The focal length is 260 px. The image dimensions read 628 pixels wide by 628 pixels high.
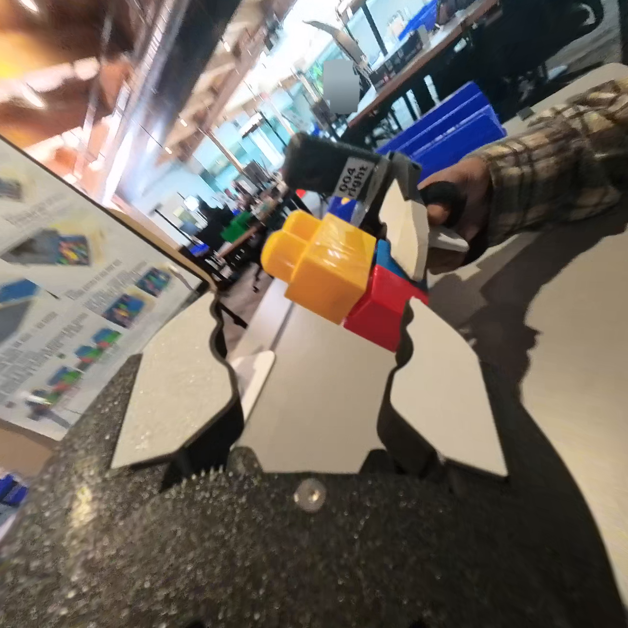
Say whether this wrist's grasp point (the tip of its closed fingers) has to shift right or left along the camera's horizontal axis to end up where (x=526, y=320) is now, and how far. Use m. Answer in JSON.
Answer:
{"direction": "right", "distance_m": 0.193}

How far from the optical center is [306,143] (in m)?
0.221

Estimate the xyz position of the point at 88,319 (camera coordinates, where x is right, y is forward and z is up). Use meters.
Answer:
(-0.303, 0.354, -0.008)

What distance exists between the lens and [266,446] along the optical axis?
0.353 meters

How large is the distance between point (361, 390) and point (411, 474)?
0.246 metres

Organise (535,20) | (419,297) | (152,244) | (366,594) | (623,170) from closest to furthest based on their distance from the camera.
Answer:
(366,594), (419,297), (623,170), (152,244), (535,20)

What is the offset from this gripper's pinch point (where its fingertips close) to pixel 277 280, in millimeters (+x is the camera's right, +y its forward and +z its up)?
(-108, 639, 89)

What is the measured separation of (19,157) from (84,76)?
5.093 meters

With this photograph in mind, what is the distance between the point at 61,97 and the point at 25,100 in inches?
15.92

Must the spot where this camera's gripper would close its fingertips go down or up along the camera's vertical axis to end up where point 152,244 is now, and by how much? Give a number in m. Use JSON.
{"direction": "up", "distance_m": 0.106}

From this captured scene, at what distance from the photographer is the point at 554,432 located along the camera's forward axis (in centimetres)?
17.8

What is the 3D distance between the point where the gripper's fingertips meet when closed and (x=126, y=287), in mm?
378

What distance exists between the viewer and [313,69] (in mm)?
4662

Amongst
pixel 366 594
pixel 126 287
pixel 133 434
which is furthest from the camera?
pixel 126 287

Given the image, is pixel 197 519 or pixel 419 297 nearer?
pixel 197 519

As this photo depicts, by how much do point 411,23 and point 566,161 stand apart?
283.2 cm

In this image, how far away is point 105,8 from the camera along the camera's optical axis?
125.22 inches

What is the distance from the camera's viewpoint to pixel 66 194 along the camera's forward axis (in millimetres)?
389

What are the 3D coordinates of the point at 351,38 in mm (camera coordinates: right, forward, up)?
(251, 1763, 1844)

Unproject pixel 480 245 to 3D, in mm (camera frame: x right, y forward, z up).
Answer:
(159, 250, 65)

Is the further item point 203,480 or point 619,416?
point 619,416

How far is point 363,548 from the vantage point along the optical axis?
43mm

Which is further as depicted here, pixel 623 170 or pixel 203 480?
pixel 623 170

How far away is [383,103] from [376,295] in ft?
5.725

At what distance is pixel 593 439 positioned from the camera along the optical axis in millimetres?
164

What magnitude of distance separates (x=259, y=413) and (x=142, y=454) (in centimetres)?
37.6

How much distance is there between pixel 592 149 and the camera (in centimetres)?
21.9
